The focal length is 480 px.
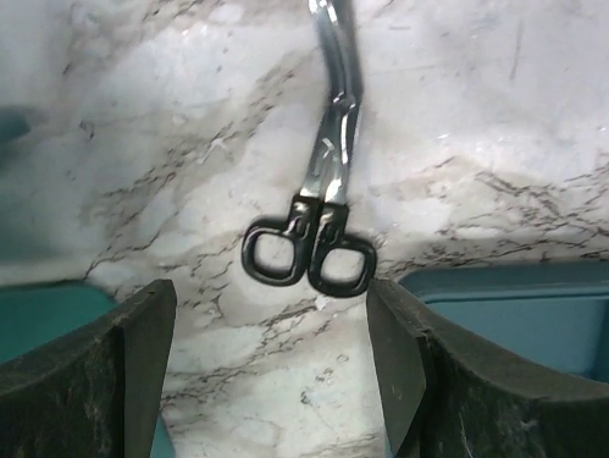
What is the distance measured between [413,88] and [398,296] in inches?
3.94

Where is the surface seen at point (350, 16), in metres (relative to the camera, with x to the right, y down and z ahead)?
(0.017, -0.079, 0.179)

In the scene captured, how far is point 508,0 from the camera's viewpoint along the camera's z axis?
0.17m

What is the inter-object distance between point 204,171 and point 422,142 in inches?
3.71

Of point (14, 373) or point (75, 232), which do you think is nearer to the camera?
point (14, 373)

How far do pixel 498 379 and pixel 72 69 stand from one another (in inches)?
7.67

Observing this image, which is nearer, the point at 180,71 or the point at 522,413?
the point at 522,413

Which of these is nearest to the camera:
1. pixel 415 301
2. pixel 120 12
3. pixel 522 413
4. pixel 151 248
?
pixel 522 413

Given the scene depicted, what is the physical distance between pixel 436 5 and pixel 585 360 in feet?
0.62

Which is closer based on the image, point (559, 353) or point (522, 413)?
point (522, 413)

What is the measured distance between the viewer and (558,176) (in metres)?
0.20

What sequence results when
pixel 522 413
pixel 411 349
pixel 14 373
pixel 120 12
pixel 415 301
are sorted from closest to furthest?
1. pixel 522 413
2. pixel 14 373
3. pixel 411 349
4. pixel 415 301
5. pixel 120 12

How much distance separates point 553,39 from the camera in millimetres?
180

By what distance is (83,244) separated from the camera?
23.0 centimetres

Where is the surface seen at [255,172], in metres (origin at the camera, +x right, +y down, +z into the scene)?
(-0.021, -0.024, 0.210)

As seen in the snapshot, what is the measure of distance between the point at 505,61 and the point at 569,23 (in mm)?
25

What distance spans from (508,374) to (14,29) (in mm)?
212

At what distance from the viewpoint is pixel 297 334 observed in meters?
0.25

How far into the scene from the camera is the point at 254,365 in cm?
25.9

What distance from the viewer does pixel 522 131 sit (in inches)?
7.70

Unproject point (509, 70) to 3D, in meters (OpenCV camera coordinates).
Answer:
(0.079, -0.061, 0.185)

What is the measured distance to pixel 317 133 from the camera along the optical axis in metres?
0.20

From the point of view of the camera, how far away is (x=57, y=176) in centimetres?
21.5
